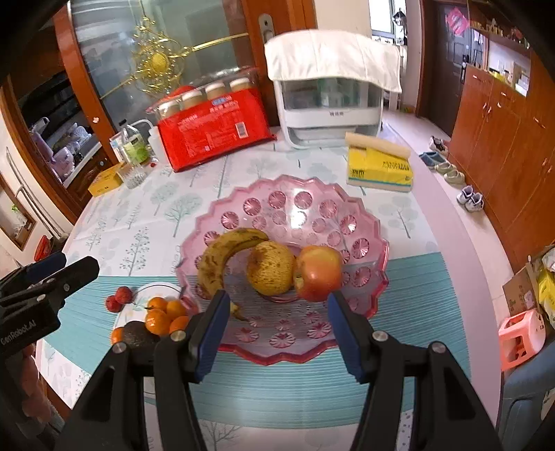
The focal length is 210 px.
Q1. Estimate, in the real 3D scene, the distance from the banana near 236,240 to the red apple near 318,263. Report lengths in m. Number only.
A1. 0.129

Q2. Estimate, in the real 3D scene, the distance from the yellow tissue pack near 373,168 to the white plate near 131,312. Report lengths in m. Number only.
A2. 0.524

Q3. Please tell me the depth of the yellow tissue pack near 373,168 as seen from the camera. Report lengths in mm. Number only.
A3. 357

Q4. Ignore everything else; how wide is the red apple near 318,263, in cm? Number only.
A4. 5.5

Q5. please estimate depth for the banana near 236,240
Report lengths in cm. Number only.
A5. 30.1

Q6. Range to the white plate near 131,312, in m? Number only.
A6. 0.304

